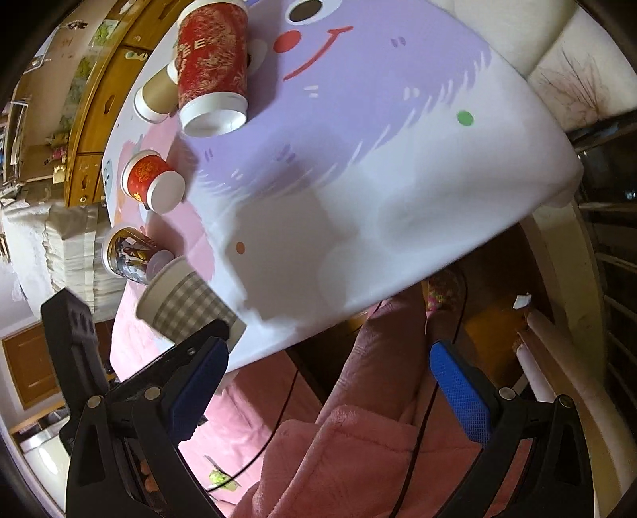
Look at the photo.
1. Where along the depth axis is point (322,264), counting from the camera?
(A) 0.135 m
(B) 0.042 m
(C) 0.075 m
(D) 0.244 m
D
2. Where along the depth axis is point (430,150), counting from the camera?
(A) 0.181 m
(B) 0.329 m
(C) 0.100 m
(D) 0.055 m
A
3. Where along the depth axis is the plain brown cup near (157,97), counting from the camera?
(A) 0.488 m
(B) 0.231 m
B
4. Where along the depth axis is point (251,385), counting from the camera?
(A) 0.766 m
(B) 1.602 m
A
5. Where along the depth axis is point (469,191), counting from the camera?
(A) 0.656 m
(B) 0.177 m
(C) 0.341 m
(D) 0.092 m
B
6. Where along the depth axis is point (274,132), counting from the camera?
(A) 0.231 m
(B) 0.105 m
A
